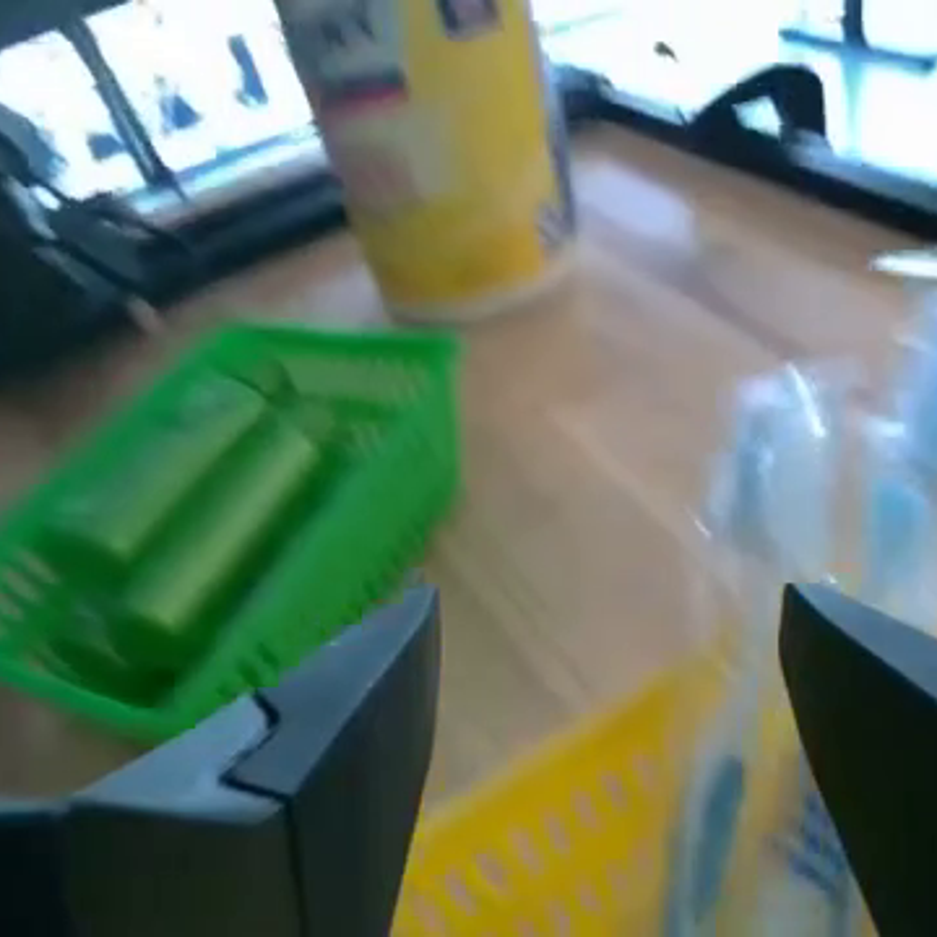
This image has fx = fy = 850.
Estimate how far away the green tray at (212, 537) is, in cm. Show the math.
Real size ~ 15.3 cm
Opposite edges: (31, 692), (450, 336)
Size in the image = sqrt((450 - 31)**2 + (692 - 336)**2) = 550 px
Depth = focal length * real size / size in the image = 850 * 15.3 / 550 = 23.6 cm
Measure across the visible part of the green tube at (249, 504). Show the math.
Real size ~ 9.8 cm
Opposite edges: (130, 660), (321, 413)
Size in the image = sqrt((321 - 130)**2 + (660 - 413)**2) = 312 px
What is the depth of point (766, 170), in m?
0.440
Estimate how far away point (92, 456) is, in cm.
27.2
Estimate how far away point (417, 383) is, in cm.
27.6
